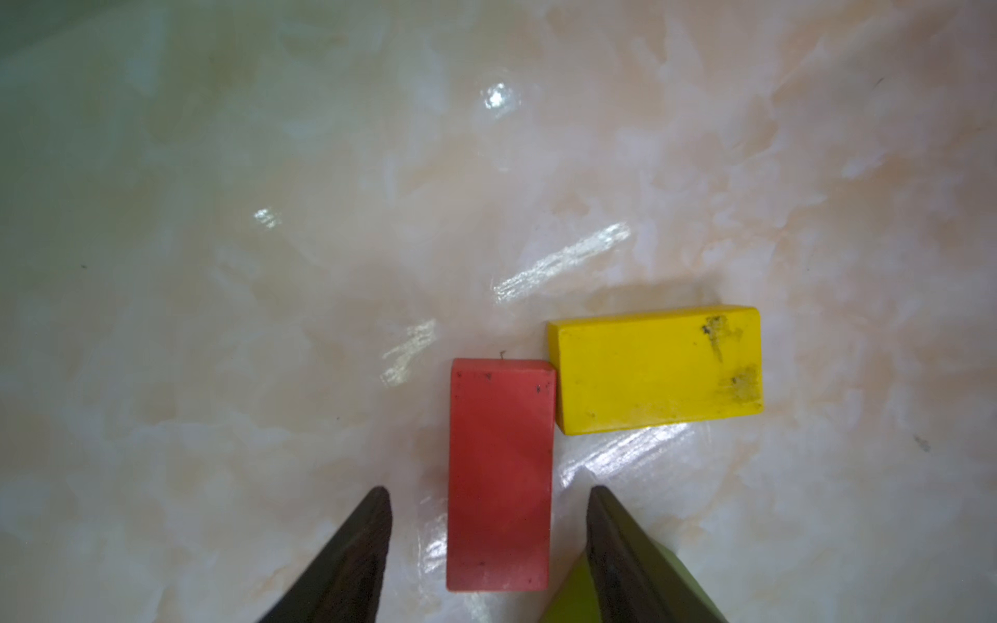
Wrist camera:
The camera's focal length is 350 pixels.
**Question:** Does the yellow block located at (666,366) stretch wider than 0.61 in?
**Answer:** Yep

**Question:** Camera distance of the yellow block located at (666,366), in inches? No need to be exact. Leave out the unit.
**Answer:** 4

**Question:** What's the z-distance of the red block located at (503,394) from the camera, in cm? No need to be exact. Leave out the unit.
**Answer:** 10

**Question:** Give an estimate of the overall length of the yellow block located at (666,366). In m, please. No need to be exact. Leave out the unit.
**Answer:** 0.06

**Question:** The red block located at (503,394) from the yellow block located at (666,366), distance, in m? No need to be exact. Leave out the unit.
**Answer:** 0.05

